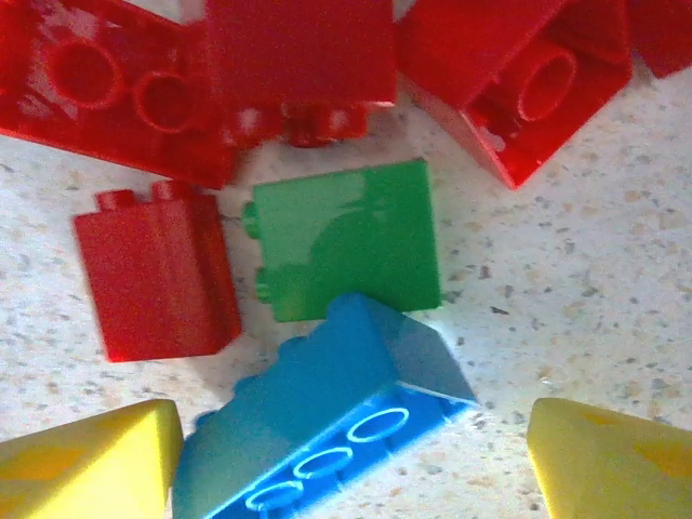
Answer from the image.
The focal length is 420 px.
Question: In a Ken Burns effect going from the small red brick at (157, 271) to the green brick at (346, 239), does the view drift left or right?
Answer: right

Question: Does nudging the small red brick at (157, 271) on its left side, as the camera sees it, move it farther or closer, relative to the blue brick at (325, 434)?
Answer: closer

Question: With image rows numbered from the top starting at zero, is the row number of the green brick at (346, 239) larger than that of the blue brick at (325, 434)?
Answer: no

